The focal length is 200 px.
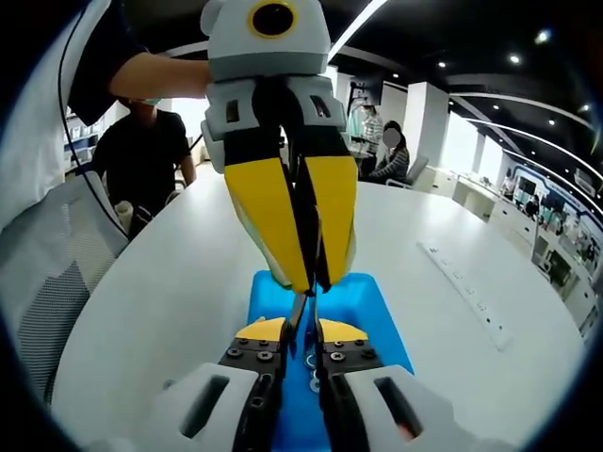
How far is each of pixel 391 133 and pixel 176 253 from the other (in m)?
2.137

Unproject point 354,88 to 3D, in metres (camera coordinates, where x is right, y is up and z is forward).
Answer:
(0.506, 1.407, 1.528)

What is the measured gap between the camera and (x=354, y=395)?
0.043 m

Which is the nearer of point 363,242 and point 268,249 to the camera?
point 268,249

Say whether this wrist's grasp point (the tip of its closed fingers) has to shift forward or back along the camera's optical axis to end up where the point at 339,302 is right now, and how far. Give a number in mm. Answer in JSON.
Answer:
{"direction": "forward", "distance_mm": 86}

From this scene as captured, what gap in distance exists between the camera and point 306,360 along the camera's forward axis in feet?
0.508

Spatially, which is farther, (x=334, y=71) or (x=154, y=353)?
(x=334, y=71)

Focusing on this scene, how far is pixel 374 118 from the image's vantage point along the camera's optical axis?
176.9 centimetres

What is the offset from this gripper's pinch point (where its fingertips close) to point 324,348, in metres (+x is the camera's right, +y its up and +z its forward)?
(0.006, 0.009, -0.047)

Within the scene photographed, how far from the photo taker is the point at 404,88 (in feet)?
10.403

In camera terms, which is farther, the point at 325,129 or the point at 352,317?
the point at 352,317

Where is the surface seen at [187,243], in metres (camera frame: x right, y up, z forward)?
(-0.194, -0.020, 0.293)

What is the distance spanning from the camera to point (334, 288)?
20.1 cm

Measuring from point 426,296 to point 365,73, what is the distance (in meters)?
1.974

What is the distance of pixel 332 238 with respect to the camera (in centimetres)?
6.8

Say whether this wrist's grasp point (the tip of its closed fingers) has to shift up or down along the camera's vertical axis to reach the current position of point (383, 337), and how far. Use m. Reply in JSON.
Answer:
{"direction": "down", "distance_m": 0.033}

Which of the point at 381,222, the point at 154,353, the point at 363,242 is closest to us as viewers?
the point at 154,353

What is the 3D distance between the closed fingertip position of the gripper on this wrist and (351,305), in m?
0.102

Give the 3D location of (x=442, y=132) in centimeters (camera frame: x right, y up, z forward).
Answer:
(287.1, 205.0, 297.2)

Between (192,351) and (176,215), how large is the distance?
0.319 m

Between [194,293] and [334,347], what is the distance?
197mm

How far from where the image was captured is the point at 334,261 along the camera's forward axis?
0.218ft

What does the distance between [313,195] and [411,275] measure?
0.940ft

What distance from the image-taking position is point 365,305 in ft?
0.639

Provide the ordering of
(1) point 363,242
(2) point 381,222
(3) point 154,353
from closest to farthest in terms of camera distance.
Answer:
(3) point 154,353 → (1) point 363,242 → (2) point 381,222

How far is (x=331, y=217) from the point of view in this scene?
7.1cm

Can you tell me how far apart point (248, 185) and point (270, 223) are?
1.7cm
